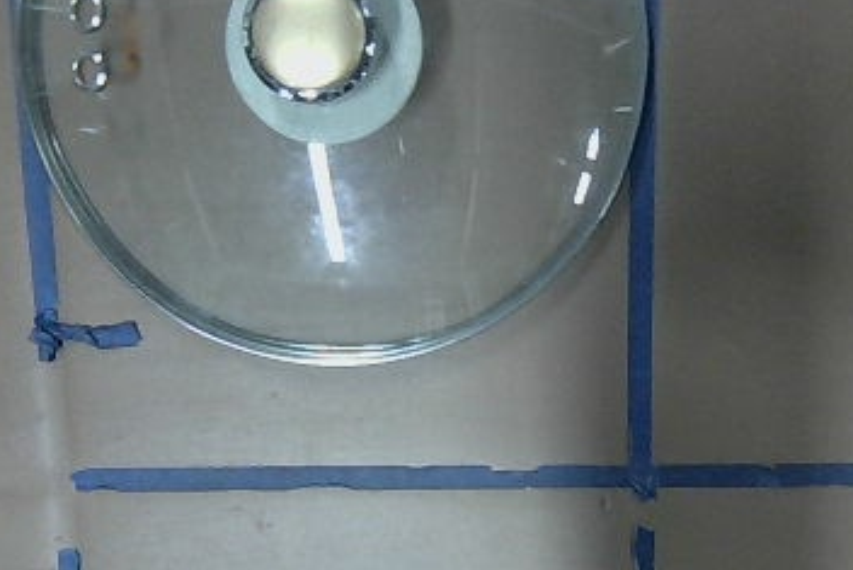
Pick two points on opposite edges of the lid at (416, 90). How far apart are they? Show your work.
Actual size ~ 23.9 cm
Edge pixels: (20, 90), (640, 90)
Size in pixels = 640 - 20 = 620 px
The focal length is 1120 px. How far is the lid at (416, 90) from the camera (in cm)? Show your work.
Distance = focal length * actual size / size in pixels = 1120 * 23.9 / 620 = 43.2 cm
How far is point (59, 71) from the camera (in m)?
0.435
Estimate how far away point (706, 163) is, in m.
0.444
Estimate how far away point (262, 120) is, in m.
0.440
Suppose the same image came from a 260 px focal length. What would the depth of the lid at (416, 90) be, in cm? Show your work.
Distance = focal length * actual size / size in pixels = 260 * 23.9 / 620 = 10.0 cm
